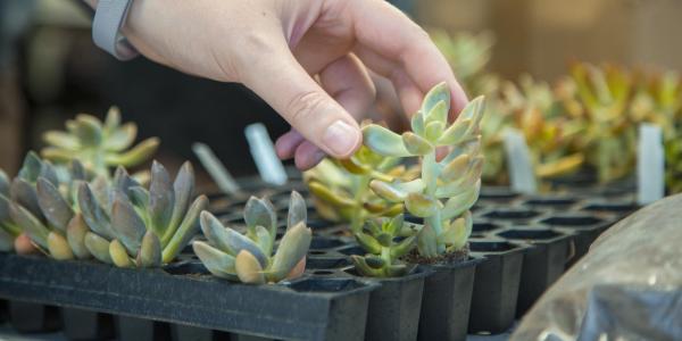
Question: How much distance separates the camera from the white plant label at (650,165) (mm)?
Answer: 986 mm

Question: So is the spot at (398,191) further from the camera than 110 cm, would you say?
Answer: nope

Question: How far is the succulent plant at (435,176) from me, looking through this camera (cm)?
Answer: 78.0 cm

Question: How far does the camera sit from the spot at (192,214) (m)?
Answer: 0.804 m

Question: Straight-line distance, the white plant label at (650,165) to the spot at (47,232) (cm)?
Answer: 41.6 cm

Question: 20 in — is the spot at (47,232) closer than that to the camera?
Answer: nope

